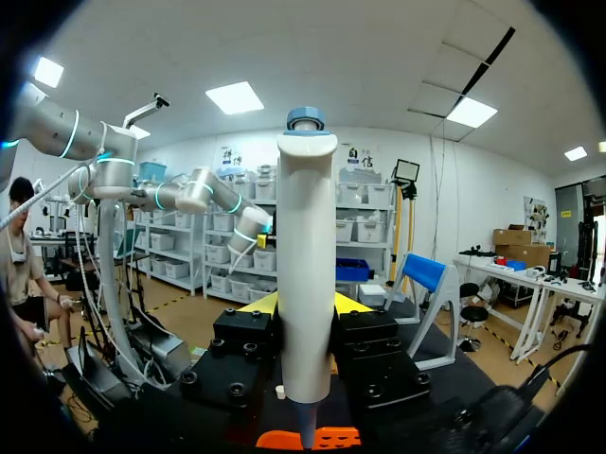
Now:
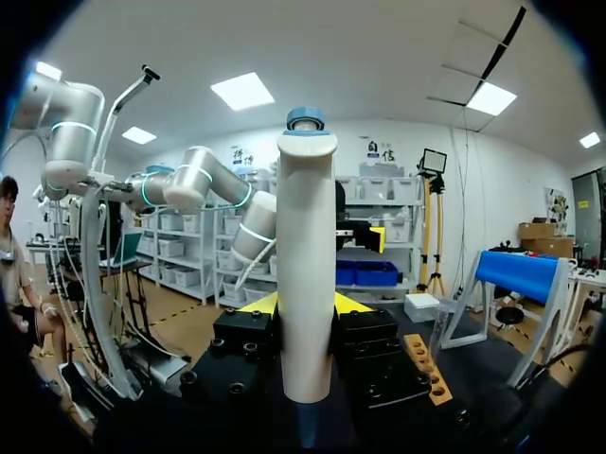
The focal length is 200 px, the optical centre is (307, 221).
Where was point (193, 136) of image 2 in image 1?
[185, 136]
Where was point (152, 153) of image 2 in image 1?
[145, 149]
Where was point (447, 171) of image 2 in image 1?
[420, 179]
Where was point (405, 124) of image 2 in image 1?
[386, 132]
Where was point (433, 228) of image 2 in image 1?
[403, 231]
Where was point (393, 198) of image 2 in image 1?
[367, 202]
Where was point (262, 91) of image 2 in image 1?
[253, 98]
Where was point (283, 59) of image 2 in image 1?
[274, 71]
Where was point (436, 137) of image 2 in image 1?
[415, 145]
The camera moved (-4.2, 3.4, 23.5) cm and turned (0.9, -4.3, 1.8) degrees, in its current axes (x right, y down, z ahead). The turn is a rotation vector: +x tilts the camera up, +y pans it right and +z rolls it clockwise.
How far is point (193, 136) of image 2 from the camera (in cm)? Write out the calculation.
Match in image 1: (185, 136)
Lens distortion: too large to triangulate
Estimated depth ≈ 295.6 cm
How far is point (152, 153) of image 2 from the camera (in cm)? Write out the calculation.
Match in image 1: (145, 149)
Lens distortion: too large to triangulate
Estimated depth ≈ 339.3 cm
